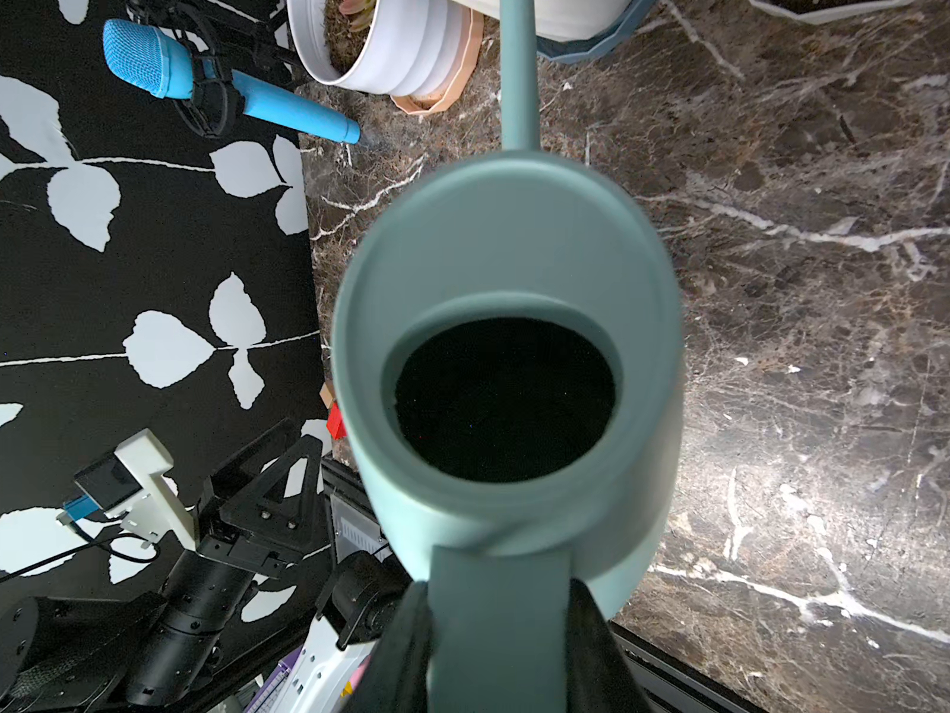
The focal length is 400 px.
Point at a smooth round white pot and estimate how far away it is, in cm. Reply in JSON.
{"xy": [415, 28], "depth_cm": 31.3}
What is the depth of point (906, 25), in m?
0.207
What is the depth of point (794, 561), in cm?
28.1
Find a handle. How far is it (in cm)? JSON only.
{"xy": [506, 662], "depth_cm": 7.0}
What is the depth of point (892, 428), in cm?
23.7
